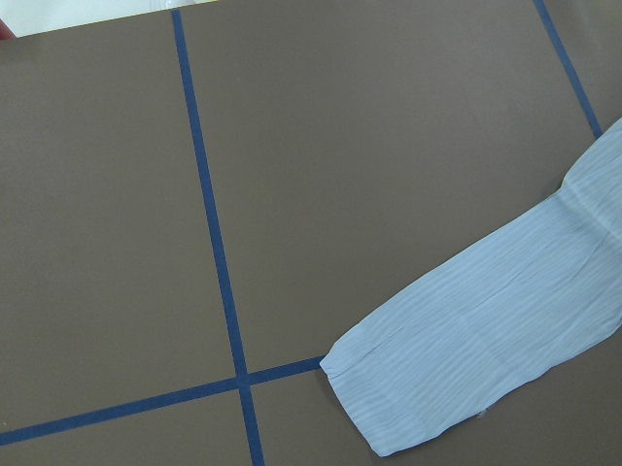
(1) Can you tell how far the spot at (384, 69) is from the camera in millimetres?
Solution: Depth: 478 millimetres.
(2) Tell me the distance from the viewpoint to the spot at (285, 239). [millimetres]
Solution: Roughly 425 millimetres.
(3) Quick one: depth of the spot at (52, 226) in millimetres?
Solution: About 423 millimetres from the camera.
